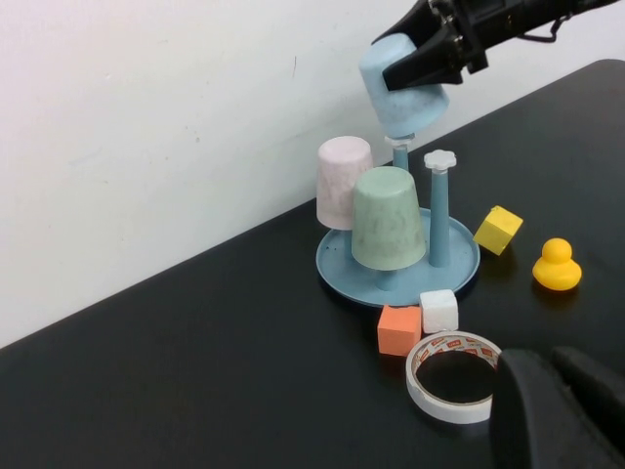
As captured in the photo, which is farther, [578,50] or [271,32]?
[578,50]

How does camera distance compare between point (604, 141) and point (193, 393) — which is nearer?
point (193, 393)

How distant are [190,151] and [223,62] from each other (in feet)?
0.362

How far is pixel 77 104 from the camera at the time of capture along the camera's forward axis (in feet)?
1.969

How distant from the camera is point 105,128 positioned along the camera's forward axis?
0.629 m

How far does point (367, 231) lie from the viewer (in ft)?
1.974

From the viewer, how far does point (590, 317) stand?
61.7 cm

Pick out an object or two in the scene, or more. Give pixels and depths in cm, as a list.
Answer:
- tape roll (452, 376): 56.7 cm

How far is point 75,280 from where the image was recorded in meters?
0.684

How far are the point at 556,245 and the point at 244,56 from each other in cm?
41.2

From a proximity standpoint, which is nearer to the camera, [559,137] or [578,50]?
[559,137]

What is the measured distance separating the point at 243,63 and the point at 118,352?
13.97 inches

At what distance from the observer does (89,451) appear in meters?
0.527

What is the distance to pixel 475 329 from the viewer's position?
61.7cm

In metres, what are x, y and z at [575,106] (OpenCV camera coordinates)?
(0.456, -0.234, 1.049)

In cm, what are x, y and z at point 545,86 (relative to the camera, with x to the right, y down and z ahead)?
(43.8, -29.3, 113.9)

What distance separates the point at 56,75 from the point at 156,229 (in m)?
0.214

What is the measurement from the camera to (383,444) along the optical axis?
0.509 metres
